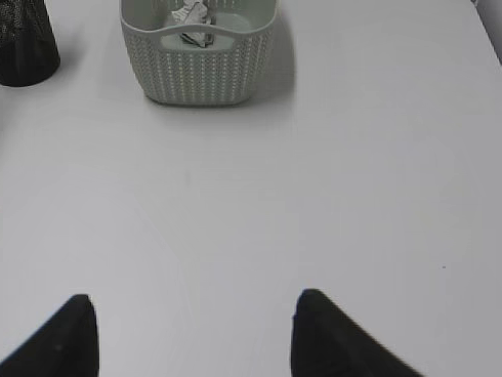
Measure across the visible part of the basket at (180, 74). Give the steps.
Physical size ≈ 13.1 cm
Edges: (128, 52), (269, 52)
Apparent size = 269 - 128 = 141 px
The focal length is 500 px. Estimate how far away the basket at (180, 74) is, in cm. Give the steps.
Distance = focal length * physical size / apparent size = 500 * 13.1 / 141 = 46.5 cm
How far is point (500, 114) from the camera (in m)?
0.494
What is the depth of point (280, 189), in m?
0.443
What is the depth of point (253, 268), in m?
0.394
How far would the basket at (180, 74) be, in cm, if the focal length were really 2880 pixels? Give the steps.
Distance = focal length * physical size / apparent size = 2880 * 13.1 / 141 = 267.6 cm
